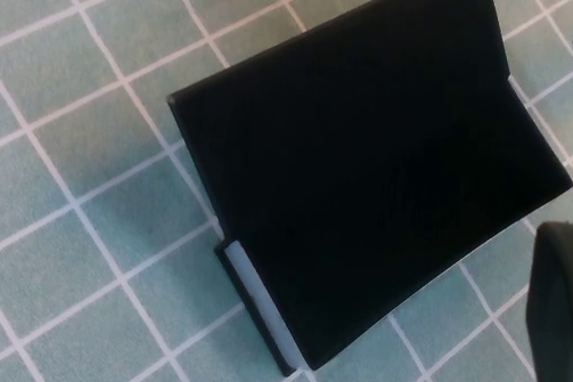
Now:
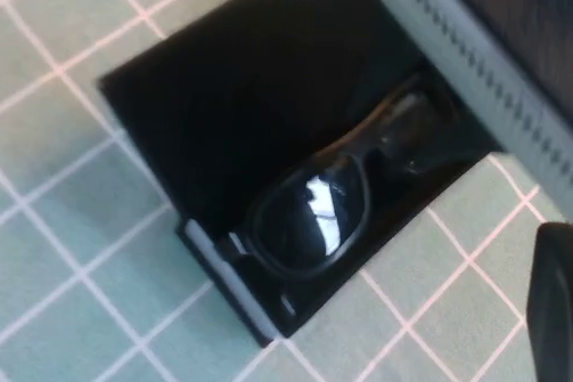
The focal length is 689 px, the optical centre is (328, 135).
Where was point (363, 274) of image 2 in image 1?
[391, 318]
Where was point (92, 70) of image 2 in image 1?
[155, 84]
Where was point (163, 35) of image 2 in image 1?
[225, 61]
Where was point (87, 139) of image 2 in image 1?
[142, 150]
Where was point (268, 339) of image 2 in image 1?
[291, 368]
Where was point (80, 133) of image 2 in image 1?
[136, 144]
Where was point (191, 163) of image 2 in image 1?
[244, 186]
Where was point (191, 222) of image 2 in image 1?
[233, 243]
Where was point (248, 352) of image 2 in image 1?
[271, 379]
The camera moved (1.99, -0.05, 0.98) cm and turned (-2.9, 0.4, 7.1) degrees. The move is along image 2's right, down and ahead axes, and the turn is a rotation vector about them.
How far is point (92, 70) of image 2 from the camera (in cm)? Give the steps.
Match in image 1: (155, 84)
Lens distortion: small
Without the rotation = (155, 84) rotated by (2.9, -0.4, -7.1) degrees = (142, 71)
Parallax in x = 142 - 92 = 50 px
Pixels from centre = 142 - 328 = -186 px
Depth = (focal length * move right - pixels from centre * move ahead) / parallax = (689 * 1.99 - (-186) * 0.98) / 50 = (1371.11 - (-182.28)) / 50 = 1553.39 / 50 = 31.1 cm
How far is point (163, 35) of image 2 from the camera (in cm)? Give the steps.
Match in image 1: (225, 61)
Lens distortion: small
Without the rotation = (225, 61) rotated by (2.9, -0.4, -7.1) degrees = (209, 39)
Parallax in x = 209 - 163 = 46 px
Pixels from centre = 209 - 328 = -119 px
Depth = (focal length * move right - pixels from centre * move ahead) / parallax = (689 * 1.99 - (-119) * 0.98) / 46 = (1371.11 - (-116.62)) / 46 = 1487.73 / 46 = 32.3 cm
